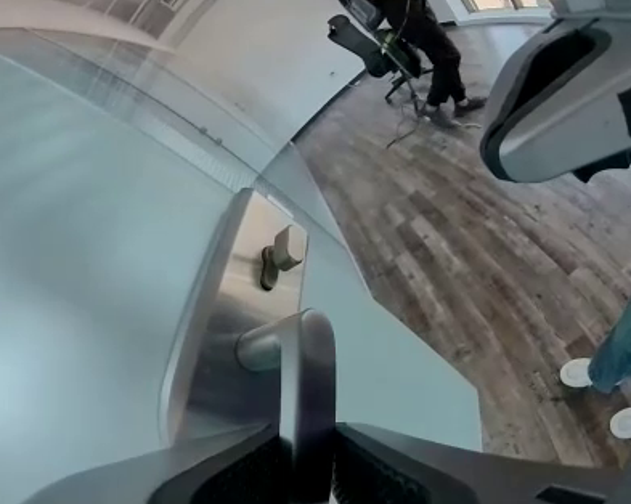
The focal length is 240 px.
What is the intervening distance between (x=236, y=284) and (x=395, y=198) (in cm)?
170.8

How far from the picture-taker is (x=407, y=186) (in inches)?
66.17

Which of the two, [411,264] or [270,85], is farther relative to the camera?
[270,85]

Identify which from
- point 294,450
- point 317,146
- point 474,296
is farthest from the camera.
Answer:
point 317,146

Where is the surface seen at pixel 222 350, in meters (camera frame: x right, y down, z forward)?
(-0.052, 0.053, 0.120)

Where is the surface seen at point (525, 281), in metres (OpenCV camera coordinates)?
(0.907, 0.085, 0.867)

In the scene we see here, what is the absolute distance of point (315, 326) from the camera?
10.6 centimetres

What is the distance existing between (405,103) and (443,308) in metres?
2.342

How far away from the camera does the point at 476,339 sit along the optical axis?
0.863 metres

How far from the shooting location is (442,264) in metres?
1.175

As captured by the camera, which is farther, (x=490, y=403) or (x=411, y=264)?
(x=411, y=264)

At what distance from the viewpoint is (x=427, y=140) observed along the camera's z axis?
1.839m

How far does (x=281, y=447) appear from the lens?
7.8 centimetres

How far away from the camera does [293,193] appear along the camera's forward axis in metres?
1.588

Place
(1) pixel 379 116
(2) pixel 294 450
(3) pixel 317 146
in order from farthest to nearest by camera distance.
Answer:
(3) pixel 317 146 > (1) pixel 379 116 > (2) pixel 294 450

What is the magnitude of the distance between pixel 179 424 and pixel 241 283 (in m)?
0.089

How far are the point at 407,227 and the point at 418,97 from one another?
1.698m

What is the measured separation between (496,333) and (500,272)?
290 mm

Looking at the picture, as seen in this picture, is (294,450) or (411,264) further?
(411,264)

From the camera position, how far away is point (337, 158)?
2636 mm

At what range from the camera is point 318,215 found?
168.8cm

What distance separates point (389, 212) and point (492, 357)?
1.106 meters

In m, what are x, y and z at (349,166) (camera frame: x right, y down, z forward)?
(0.328, -0.842, 2.376)
